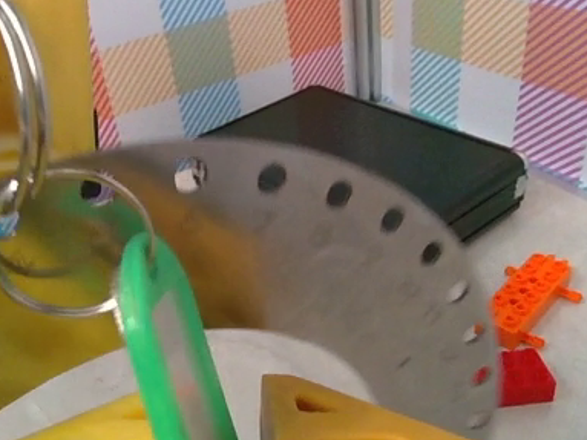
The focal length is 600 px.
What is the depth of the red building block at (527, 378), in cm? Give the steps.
Physical span ≈ 3.7 cm
Opposite edges: (527, 348), (527, 403)
Apparent span = 403 − 348 = 55 px
Depth = focal length × physical span ÷ apparent span = 600 × 3.7 ÷ 55 = 40.4 cm
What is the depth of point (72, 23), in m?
0.084
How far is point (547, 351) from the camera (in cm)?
44.2
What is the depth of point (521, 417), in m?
0.399
